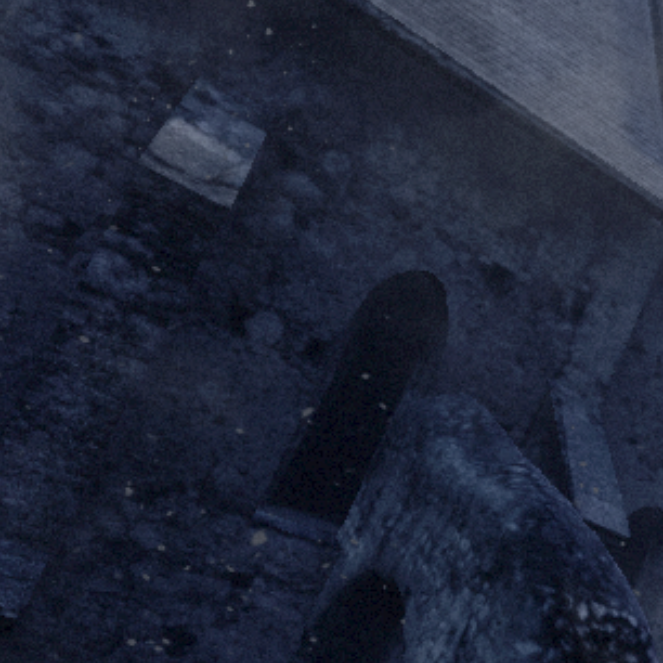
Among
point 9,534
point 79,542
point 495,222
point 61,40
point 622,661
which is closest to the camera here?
point 622,661

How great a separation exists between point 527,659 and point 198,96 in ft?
15.5

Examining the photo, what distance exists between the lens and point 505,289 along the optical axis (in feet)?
22.4

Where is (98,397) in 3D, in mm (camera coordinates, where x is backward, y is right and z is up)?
(-5110, -1515, -421)

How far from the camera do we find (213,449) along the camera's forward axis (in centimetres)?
640

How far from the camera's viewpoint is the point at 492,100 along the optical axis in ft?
20.3

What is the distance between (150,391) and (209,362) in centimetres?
51

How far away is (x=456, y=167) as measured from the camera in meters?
6.61

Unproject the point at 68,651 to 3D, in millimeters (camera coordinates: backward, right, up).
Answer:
(-6328, -2046, -2556)

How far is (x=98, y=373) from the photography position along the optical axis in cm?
510

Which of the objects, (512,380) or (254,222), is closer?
(254,222)

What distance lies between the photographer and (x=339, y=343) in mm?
6895

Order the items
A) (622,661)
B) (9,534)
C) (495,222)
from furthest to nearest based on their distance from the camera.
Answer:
(495,222) → (9,534) → (622,661)

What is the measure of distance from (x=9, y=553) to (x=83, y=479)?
1.91 feet

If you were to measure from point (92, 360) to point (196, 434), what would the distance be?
1.52 metres

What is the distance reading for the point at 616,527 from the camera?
19.5 feet

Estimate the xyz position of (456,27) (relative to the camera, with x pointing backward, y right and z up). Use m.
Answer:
(-6.63, 1.25, 3.06)

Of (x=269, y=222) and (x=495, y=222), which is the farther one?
(x=495, y=222)

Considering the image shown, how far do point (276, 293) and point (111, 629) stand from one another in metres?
3.08

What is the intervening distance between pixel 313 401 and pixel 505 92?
11.5ft

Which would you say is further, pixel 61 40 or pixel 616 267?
pixel 616 267

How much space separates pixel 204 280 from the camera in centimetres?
625

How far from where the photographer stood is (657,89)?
8.23 meters
